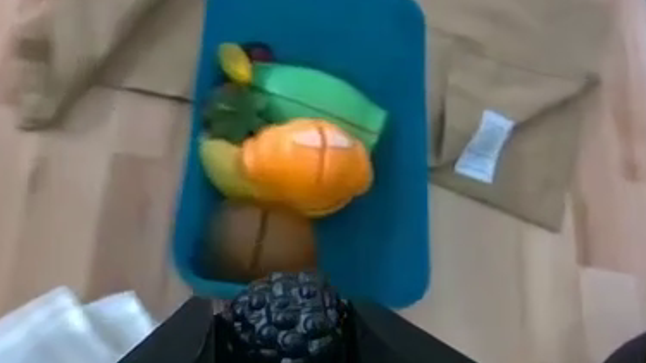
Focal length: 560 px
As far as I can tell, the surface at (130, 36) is 35.3cm from the camera.
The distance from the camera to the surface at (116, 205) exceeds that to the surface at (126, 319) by 5.6cm.
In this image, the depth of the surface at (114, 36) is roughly 34.1cm.
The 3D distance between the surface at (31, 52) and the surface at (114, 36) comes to 5.1cm.
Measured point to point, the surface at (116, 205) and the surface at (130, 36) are 11.4cm apart.
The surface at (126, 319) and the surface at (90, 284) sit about 4.8cm from each other.
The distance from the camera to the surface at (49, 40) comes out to 32.5cm.
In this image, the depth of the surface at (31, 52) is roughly 32.3cm.
